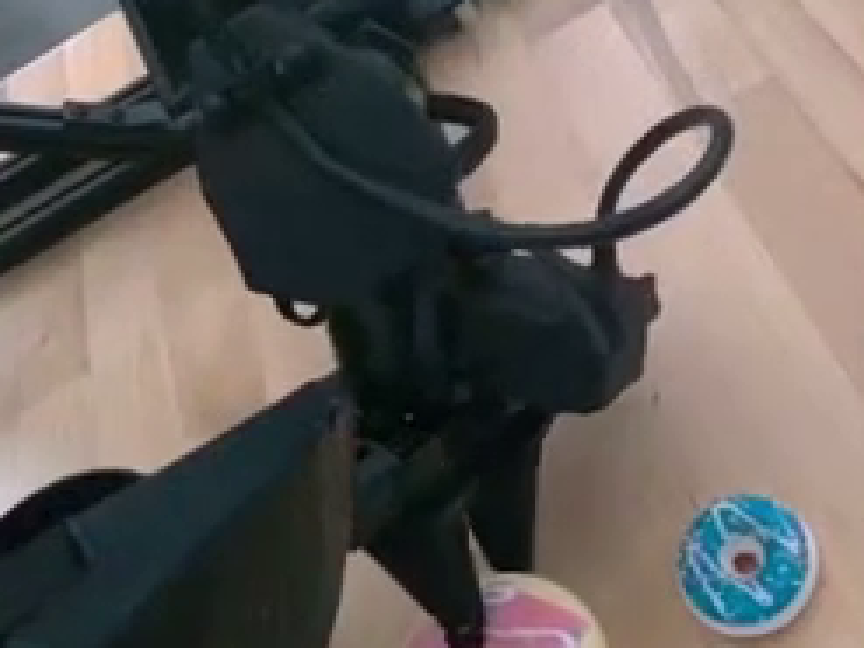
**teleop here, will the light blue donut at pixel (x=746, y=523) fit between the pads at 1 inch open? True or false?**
false

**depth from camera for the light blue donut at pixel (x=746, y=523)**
Depth: 0.403 metres.

